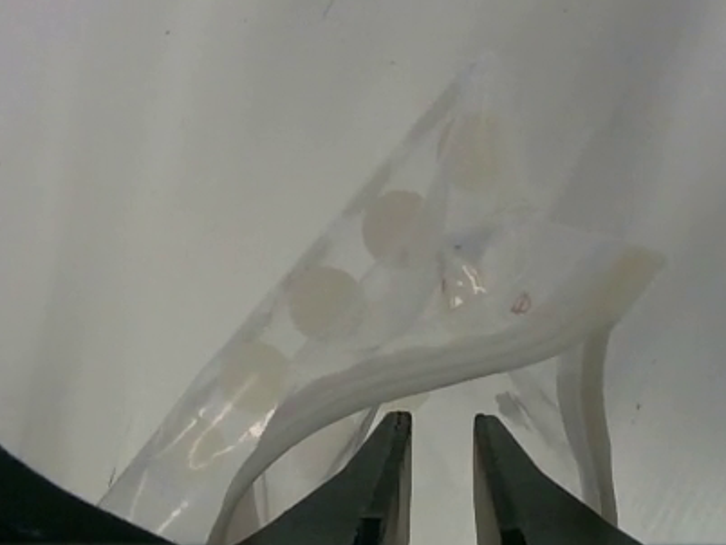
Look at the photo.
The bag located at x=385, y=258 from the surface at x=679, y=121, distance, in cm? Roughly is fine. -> about 13 cm
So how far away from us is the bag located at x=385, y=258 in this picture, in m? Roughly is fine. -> about 0.30 m
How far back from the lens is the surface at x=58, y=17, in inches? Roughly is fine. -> about 18 in
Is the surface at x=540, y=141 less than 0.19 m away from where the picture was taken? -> no
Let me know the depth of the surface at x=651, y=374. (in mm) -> about 227 mm
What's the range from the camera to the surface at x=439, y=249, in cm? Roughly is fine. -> about 28 cm
